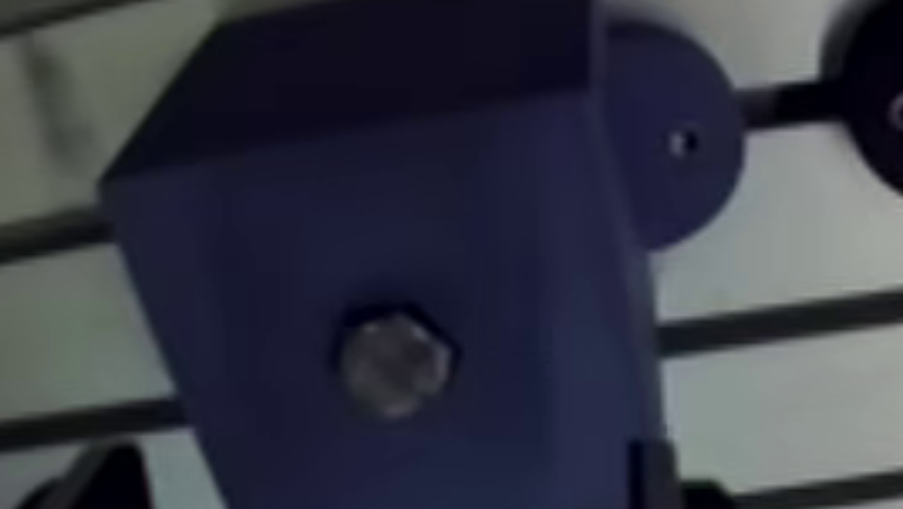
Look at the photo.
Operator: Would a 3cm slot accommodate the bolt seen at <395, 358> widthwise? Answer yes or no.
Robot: yes
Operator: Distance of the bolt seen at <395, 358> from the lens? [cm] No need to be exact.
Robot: 19cm
